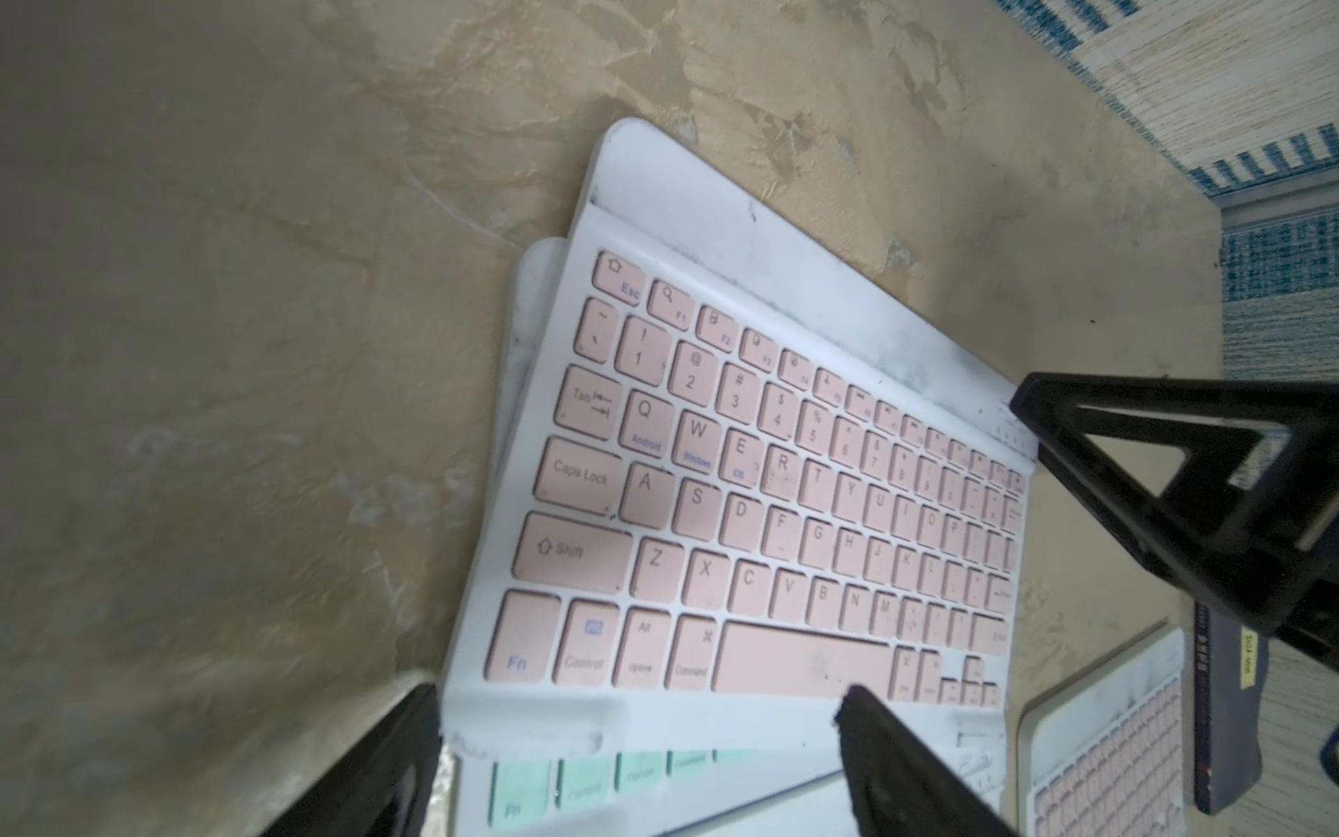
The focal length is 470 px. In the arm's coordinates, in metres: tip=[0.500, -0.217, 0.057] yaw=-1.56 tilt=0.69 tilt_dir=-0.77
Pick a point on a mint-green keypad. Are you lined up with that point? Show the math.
Mint-green keypad: pixel (580, 780)
Spot straight below the gripper: (601, 625)
Offset right in the picture ≈ -0.004 m
Offset up in the picture ≈ -0.037 m
Picture right, in the arm's axes = (cos(yaw), sin(yaw)) = (cos(-1.56), sin(-1.56)) = (0.011, -1.000)
Picture up, in the arm's axes = (-sin(yaw), cos(yaw)) = (1.000, 0.011)
Move = offset right · picture right + offset up · picture up = -0.004 · (0.011, -1.000) + (-0.037) · (1.000, 0.011) = (-0.037, 0.004) m
Target = tip + move = (0.500, -0.217) + (-0.037, 0.004) = (0.463, -0.213) m
Distance to move = √((-0.037)² + 0.004²) = 0.037 m
Lined up (within 0.02 m)? 0.037 ≥ 0.02, so no
